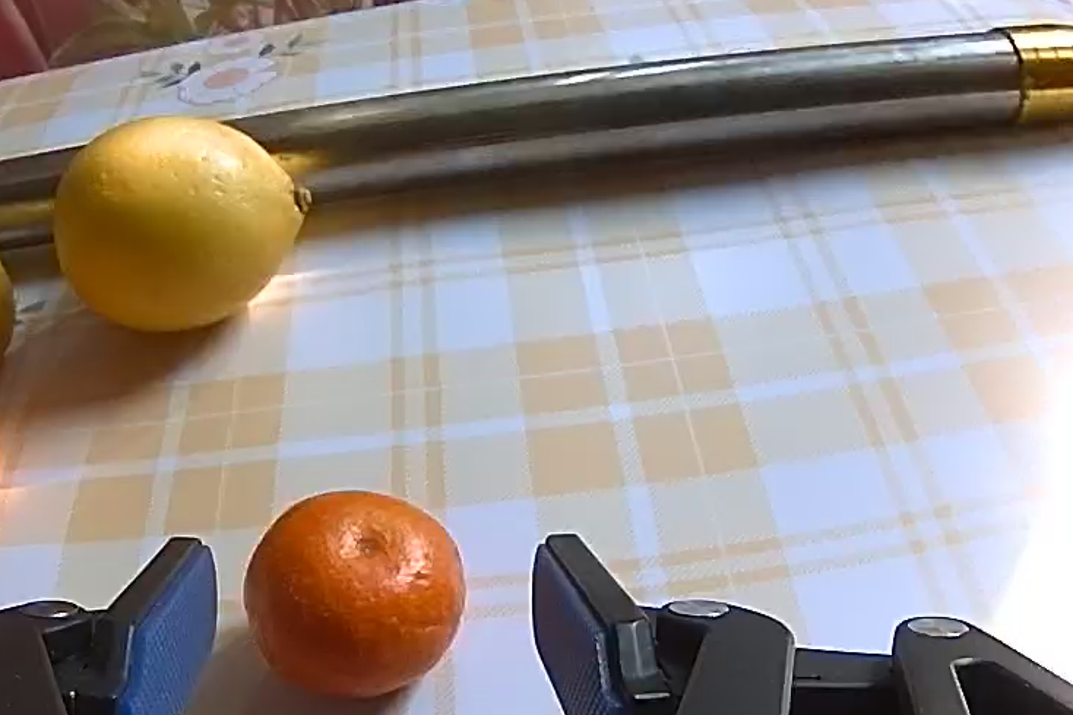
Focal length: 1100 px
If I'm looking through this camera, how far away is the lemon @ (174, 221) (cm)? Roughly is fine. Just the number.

26

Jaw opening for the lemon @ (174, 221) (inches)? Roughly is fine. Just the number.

2

